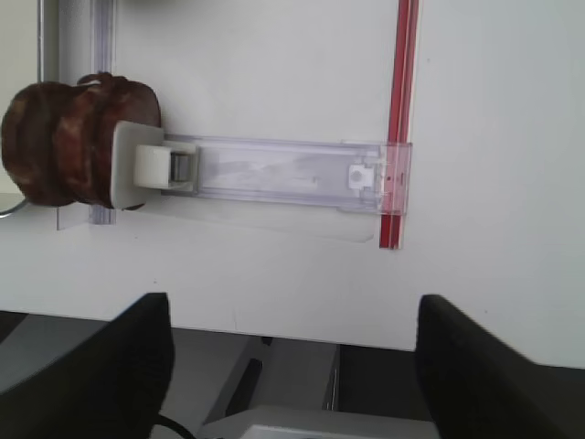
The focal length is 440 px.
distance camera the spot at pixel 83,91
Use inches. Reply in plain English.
The depth of the spot at pixel 83,91 is 7.8in.
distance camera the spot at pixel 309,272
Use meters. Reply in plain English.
The z-distance from the camera to the spot at pixel 309,272 is 0.249m.
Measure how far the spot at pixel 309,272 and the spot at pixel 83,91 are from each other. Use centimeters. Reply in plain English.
The 3D distance between the spot at pixel 309,272 and the spot at pixel 83,91 comes to 14.3cm.
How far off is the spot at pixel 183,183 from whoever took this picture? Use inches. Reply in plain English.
In this image, the depth of the spot at pixel 183,183 is roughly 9.0in.
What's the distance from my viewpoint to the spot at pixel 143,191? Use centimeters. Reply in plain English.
The estimated depth of the spot at pixel 143,191 from the camera is 21.7cm.
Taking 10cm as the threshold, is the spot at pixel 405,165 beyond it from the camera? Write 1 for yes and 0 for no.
1
